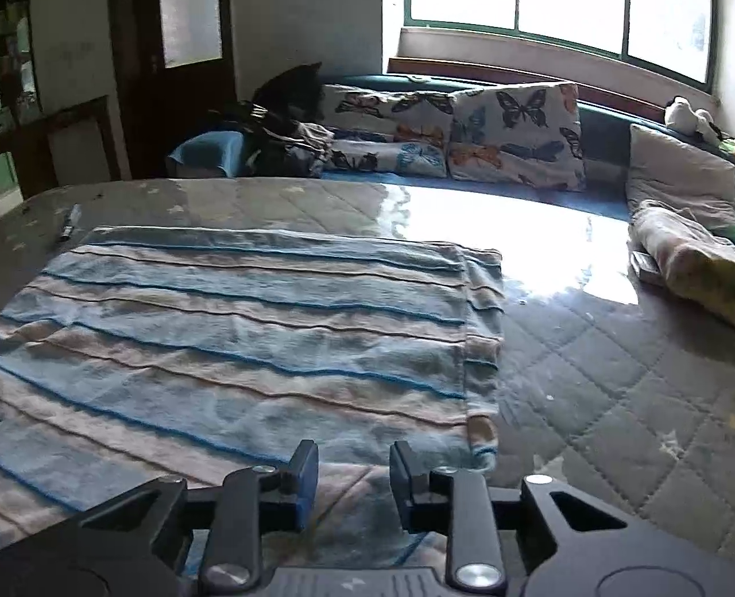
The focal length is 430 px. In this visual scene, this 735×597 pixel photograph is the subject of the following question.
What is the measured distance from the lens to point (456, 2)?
2.126m

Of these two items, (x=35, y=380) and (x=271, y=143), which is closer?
(x=35, y=380)

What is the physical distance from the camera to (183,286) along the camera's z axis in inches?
12.56

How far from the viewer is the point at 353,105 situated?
1717 mm

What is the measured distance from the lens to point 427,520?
0.093m

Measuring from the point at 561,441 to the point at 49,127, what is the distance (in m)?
2.805

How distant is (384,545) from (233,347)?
15.8 cm

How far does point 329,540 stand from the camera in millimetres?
140

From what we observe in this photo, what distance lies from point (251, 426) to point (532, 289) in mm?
234

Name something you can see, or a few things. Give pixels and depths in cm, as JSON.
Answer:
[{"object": "striped towel", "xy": [214, 341], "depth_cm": 25.8}]

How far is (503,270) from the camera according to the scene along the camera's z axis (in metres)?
0.341

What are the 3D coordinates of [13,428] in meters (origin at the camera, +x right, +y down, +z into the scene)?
(-0.216, 0.072, 0.183)

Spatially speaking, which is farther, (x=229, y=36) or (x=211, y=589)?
(x=229, y=36)

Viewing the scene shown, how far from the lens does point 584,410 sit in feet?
0.696

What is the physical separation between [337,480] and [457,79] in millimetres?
2054

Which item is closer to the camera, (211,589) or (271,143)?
(211,589)

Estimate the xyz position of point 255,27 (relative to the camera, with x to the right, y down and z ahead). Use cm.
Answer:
(-54.8, -139.9, 179.6)

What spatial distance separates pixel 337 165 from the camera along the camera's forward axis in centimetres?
162.4
